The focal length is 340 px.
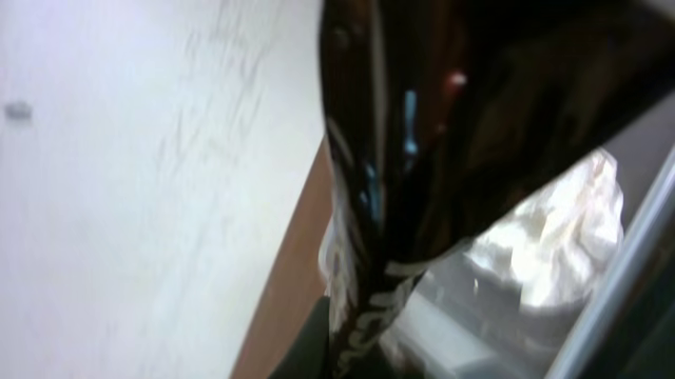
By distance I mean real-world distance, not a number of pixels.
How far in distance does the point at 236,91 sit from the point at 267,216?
0.188 meters

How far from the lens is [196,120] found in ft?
1.361

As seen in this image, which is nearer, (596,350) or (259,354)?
(596,350)

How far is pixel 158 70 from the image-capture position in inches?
14.75

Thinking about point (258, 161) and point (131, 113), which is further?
point (258, 161)

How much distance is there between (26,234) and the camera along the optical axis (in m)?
0.363

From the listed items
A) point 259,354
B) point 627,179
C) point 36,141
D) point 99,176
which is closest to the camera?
point 627,179

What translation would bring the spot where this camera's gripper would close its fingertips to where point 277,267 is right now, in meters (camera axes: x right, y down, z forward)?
(-0.089, 0.090, 0.443)

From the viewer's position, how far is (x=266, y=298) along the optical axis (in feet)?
1.782

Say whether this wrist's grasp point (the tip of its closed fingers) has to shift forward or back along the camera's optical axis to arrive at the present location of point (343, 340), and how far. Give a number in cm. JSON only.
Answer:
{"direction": "back", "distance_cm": 2.6}

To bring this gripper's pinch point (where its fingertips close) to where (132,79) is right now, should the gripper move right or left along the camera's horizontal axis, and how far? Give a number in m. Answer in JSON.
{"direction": "left", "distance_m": 0.217}

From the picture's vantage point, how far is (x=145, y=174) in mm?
404

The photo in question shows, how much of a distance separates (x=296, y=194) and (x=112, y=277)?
26.5 centimetres

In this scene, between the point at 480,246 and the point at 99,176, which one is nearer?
the point at 480,246

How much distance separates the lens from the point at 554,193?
0.217 metres

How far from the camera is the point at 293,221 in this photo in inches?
20.88

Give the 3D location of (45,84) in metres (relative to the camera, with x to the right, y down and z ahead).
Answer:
(-0.281, -0.101, 0.330)

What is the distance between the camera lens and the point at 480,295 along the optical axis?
28.0 centimetres

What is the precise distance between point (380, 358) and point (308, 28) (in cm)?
45.8

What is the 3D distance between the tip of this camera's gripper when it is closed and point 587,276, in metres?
0.189

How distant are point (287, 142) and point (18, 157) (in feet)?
0.962

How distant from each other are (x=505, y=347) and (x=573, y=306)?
0.210 ft

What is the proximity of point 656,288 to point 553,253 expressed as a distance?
0.166 ft

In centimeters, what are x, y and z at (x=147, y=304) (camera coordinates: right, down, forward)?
(-25.5, 15.8, 46.2)

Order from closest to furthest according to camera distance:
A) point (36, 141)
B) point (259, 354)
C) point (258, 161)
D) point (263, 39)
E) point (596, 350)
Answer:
point (596, 350), point (36, 141), point (263, 39), point (258, 161), point (259, 354)

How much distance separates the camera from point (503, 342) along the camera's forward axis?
25.6cm

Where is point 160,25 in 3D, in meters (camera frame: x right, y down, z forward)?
(-0.185, -0.174, 0.361)
